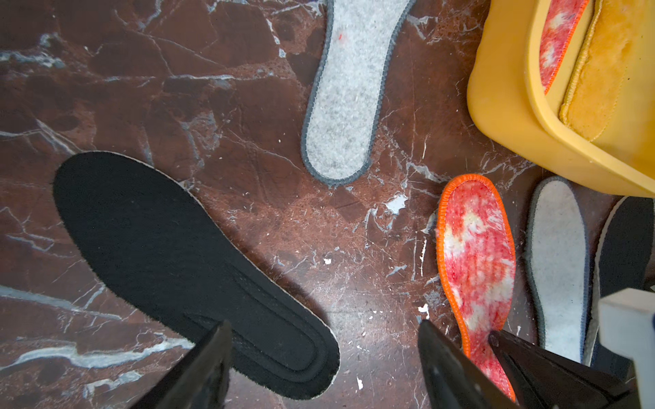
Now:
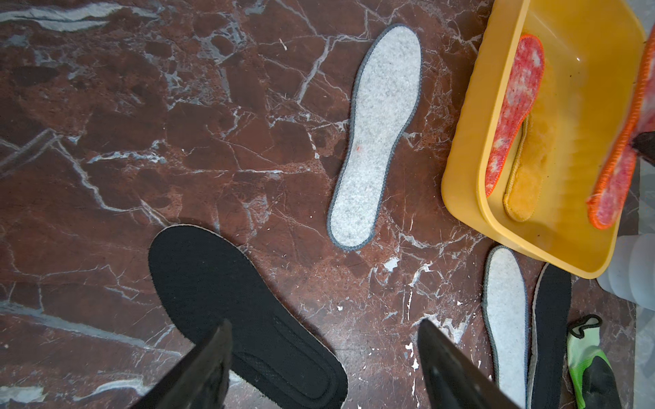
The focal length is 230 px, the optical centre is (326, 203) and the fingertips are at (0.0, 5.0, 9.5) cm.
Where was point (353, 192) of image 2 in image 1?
[336, 102]
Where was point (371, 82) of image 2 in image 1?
out of view
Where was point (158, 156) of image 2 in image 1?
[52, 57]
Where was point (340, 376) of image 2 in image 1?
[330, 344]
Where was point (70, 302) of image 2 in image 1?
out of view
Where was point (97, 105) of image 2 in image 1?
out of view
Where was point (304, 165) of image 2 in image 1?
[265, 67]
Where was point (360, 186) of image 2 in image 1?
[346, 93]
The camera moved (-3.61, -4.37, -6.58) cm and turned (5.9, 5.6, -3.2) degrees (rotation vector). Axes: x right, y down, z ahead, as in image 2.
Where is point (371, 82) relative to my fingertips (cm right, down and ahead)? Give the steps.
Same point in image 1: out of view, so can't triangulate
Estimated depth ≈ 26.4 cm
Right of the camera ≈ 5.2 cm
Down from the camera ≈ -13.0 cm
From the fingertips = (right, down, depth) - fingertips = (5.2, -13.0, 26.4) - (0.0, 5.0, 9.5) = (5.2, -18.0, 16.9) cm
Between the fingers? no
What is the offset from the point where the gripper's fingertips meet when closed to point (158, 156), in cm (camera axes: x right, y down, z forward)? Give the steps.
Same point in image 1: (52, 57)
Lens distortion: small
Corrected for the turn = (52, 57) rotated by (-5.9, -5.6, 3.2) degrees = (21, 56)
Parallax in x = 21 - 158 = -137 px
Pixels from centre = 21 - 326 = -305 px
Depth = (focal length * move right - pixels from centre * move ahead) / parallax = (230 * (-3.61) - (-305) * (-6.58)) / (-137) = (-830.3 - 2006.9) / (-137) = -2837.2 / (-137) = 20.7 cm
Right of the camera ≈ -15.2 cm
Down from the camera ≈ -4.0 cm
From the fingertips = (right, down, depth) - fingertips = (-15.2, -4.0, 20.7) - (0.0, 5.0, 9.5) = (-15.2, -9.0, 11.2) cm
Between the fingers? no
